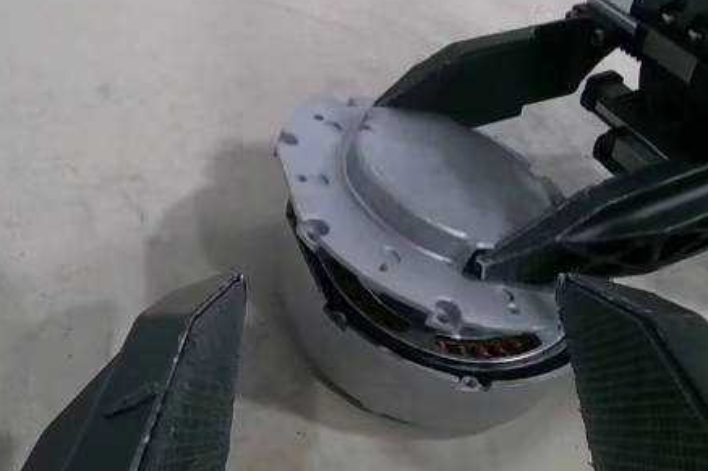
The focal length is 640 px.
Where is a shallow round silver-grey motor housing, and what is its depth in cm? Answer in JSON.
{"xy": [399, 193], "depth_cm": 14.2}
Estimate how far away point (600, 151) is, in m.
0.197
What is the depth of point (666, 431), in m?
0.071
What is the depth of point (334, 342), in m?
0.150
